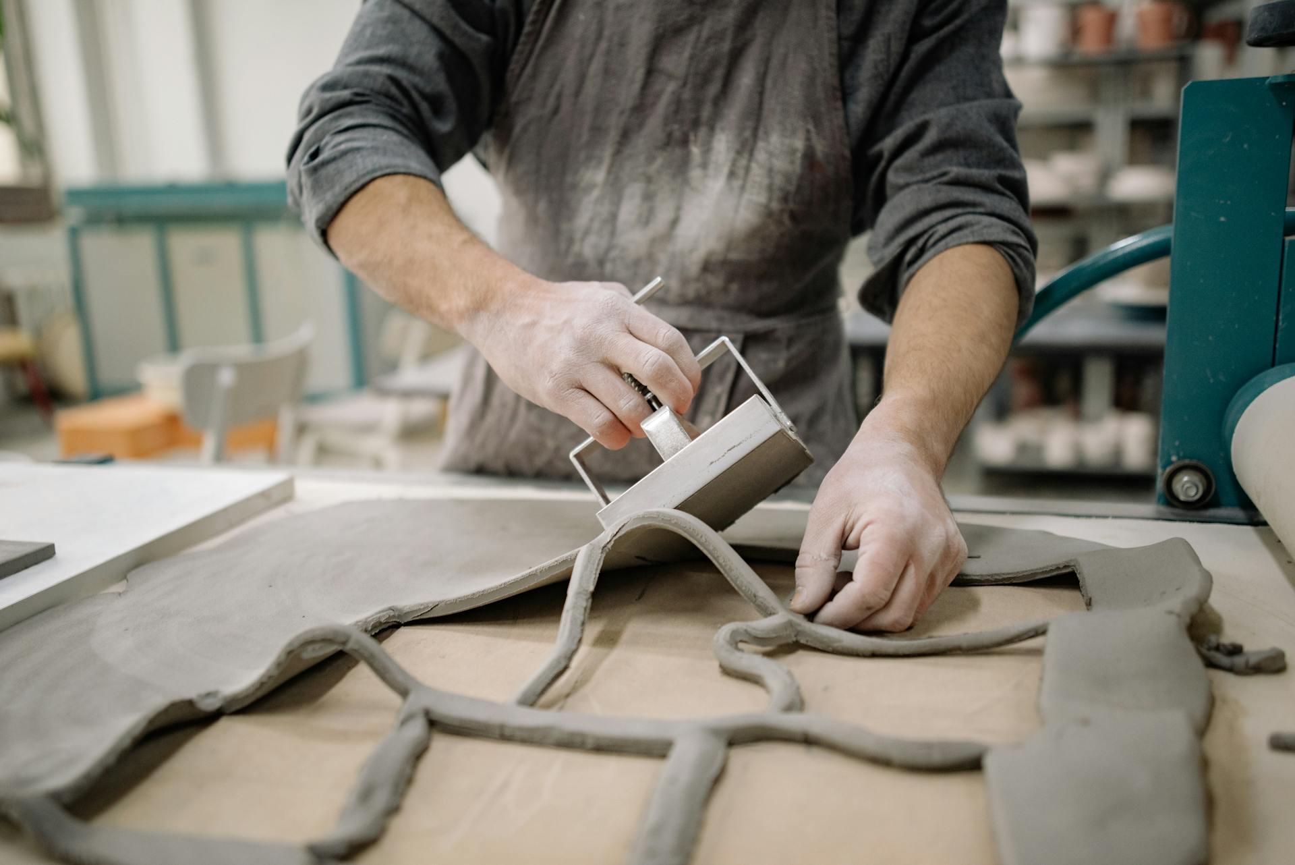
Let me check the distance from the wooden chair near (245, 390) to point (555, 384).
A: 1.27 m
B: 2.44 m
B
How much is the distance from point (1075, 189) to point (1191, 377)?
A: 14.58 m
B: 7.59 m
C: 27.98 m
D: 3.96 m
D
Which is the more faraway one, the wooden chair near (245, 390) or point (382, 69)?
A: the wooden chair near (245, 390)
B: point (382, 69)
A
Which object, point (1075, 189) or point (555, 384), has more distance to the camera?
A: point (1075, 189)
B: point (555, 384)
A
